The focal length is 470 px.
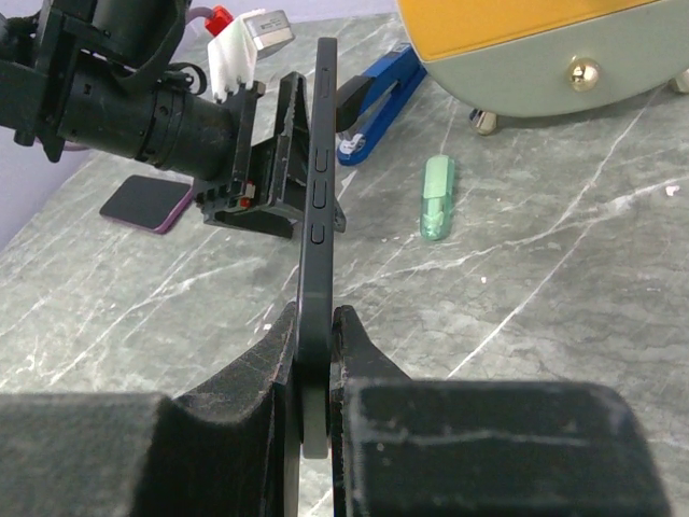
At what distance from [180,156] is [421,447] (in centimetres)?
32.1

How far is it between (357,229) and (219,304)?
0.476 ft

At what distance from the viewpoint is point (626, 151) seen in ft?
1.16

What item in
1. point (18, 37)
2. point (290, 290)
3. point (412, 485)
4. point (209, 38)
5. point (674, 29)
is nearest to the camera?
point (412, 485)

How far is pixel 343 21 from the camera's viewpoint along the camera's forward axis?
650mm

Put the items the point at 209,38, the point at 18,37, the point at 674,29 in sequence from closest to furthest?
1. the point at 18,37
2. the point at 674,29
3. the point at 209,38

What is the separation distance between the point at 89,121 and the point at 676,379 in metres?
0.37

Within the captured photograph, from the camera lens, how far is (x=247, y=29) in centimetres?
34.1

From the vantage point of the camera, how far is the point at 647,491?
0.03 m

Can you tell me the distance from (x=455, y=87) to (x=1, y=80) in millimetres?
301

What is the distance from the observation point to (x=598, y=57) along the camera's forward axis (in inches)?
12.89

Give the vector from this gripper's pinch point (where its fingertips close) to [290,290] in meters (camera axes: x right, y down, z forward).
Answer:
(-0.041, 0.010, 0.256)

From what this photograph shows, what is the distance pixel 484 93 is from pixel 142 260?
389 millimetres

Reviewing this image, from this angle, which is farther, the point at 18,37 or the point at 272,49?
the point at 272,49

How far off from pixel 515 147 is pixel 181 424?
0.41 m

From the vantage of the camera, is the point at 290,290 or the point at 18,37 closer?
the point at 18,37

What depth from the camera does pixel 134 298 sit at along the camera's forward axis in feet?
1.58

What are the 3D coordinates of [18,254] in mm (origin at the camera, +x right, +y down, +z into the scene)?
(-450, -5, 636)

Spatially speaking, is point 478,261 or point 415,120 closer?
point 478,261

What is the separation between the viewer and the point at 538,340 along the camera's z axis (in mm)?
299

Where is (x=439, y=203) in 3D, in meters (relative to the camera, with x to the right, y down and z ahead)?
(0.077, -0.045, 0.381)

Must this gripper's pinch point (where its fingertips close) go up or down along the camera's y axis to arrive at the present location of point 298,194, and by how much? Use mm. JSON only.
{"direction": "up", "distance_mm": 64}

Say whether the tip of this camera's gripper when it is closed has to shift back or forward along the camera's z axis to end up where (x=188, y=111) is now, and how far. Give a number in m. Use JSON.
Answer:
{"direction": "forward", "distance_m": 0.161}

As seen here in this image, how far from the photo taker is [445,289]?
1.138 feet

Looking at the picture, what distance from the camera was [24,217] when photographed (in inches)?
27.57

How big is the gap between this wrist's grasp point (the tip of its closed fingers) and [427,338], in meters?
0.20

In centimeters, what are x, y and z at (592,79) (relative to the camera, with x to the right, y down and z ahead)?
(17.6, -12.7, 32.8)
